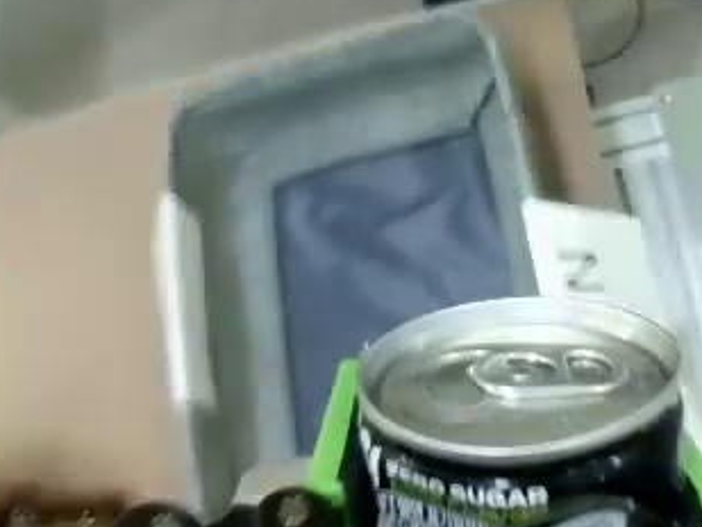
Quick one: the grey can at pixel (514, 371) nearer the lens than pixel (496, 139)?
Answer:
yes
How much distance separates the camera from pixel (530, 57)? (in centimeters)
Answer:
54.3 centimeters
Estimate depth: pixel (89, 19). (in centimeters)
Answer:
182.1 centimeters
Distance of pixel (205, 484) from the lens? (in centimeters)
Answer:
46.9 centimeters
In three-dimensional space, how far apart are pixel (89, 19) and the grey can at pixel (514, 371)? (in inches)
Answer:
74.9 inches
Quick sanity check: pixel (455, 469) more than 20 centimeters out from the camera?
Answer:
no
